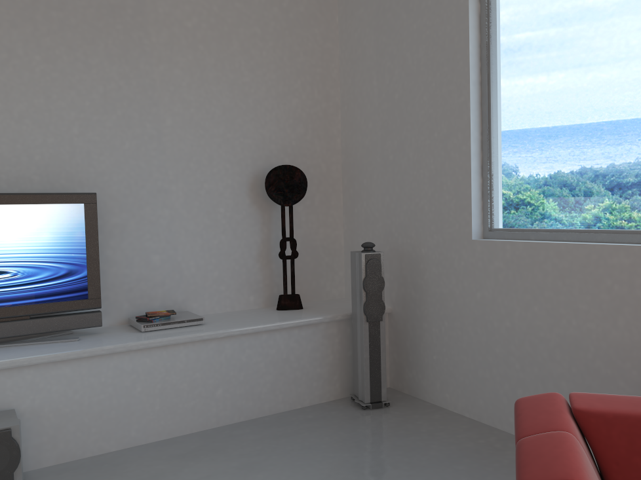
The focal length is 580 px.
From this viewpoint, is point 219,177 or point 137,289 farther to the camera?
point 219,177

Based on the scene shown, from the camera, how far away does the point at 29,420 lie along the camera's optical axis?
3.26m

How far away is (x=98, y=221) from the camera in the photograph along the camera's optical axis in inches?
157

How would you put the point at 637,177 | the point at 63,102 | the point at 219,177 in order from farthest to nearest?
the point at 219,177
the point at 63,102
the point at 637,177

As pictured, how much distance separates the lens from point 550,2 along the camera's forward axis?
337cm

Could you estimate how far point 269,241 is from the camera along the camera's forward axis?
4693 millimetres

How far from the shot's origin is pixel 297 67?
4.78 m

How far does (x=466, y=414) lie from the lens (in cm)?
392

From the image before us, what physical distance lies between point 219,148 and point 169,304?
1237 millimetres

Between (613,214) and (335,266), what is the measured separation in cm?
244

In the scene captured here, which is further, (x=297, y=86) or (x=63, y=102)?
(x=297, y=86)

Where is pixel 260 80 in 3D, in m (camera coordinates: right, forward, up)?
(-0.48, 4.61, 1.26)

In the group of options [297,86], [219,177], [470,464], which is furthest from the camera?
[297,86]

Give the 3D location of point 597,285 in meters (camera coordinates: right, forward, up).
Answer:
(1.46, 3.07, -0.24)

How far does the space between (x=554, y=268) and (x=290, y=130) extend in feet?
7.89

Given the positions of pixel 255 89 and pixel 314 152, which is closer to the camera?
pixel 255 89

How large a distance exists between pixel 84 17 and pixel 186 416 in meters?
2.73

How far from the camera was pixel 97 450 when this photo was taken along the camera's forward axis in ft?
11.3

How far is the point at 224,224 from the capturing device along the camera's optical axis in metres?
4.48

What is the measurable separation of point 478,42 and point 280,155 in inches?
69.3

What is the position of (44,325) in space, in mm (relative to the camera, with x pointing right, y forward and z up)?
(-1707, 3613, -532)

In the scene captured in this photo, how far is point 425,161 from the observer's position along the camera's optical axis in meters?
4.14

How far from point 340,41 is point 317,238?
1695 millimetres
